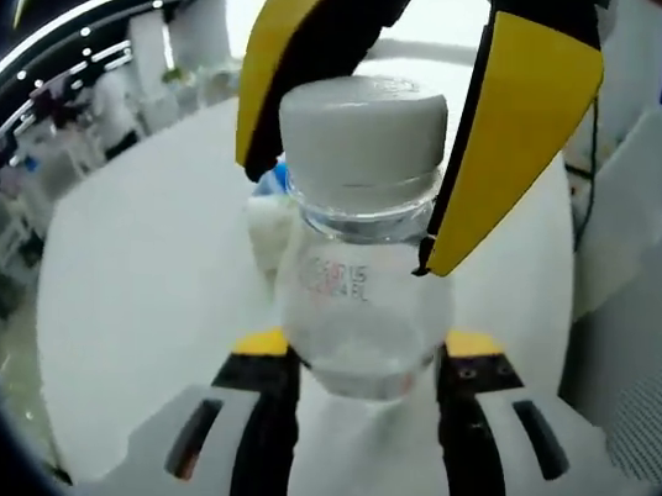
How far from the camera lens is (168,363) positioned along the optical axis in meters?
0.18

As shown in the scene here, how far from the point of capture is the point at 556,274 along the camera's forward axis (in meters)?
0.19

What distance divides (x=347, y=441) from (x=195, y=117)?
1.02 metres

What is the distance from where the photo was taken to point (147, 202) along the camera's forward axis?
374mm

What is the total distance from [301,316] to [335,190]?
44 mm

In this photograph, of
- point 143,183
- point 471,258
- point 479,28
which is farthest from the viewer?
point 479,28

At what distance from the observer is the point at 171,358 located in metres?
0.18

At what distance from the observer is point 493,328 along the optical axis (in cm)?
16.9

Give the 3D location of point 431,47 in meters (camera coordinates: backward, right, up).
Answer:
(-1.766, 0.876, 1.844)

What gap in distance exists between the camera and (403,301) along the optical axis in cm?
6.9

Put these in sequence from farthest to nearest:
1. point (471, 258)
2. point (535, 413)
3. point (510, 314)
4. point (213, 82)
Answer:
point (213, 82) → point (471, 258) → point (510, 314) → point (535, 413)

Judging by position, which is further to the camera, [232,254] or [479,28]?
[479,28]

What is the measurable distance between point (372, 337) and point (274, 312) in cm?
15.0

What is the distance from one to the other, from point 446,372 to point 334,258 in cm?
5.9

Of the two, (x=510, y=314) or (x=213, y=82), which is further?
(x=213, y=82)

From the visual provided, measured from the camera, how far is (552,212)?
0.24 metres

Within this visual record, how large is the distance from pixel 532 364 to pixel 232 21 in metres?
4.93

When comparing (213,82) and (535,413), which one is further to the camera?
(213,82)

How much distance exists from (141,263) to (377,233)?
0.33 meters

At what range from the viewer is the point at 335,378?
0.282 feet

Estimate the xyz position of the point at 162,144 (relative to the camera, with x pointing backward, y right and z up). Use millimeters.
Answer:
(-621, -514, 285)

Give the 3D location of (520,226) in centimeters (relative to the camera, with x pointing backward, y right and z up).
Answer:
(-23.9, 21.2, 2.0)

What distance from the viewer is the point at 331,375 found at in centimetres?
8.6
